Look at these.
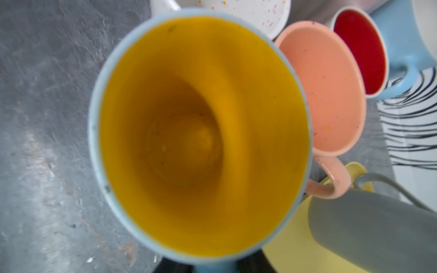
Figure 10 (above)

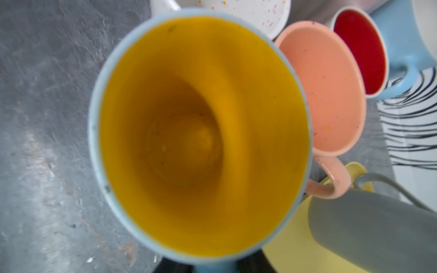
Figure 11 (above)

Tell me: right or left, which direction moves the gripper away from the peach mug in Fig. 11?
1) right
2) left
2

